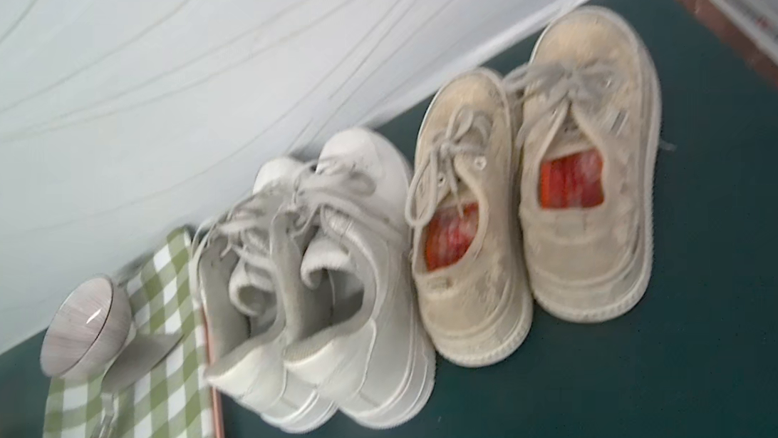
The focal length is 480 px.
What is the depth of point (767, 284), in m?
0.29
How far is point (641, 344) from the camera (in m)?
0.31
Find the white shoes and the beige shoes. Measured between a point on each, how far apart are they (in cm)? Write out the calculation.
White shoes: pixel (350, 346), depth ≈ 29.9 cm
Beige shoes: pixel (484, 287), depth ≈ 31.1 cm
Difference in the image plane ≈ 9.3 cm
Depth difference = 31.1 − 29.9 = 1.2 cm
Distance = √(difference in the image plane² + depth difference²) = √(9.3² + 1.2²) = 9.4 cm
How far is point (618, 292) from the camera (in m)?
0.30
